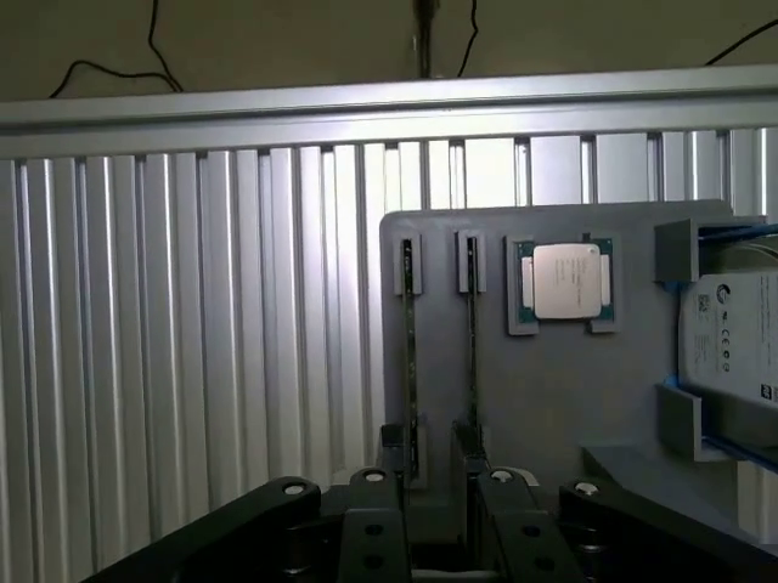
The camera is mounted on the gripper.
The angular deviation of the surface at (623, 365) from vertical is 90 degrees.
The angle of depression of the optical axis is 87 degrees.
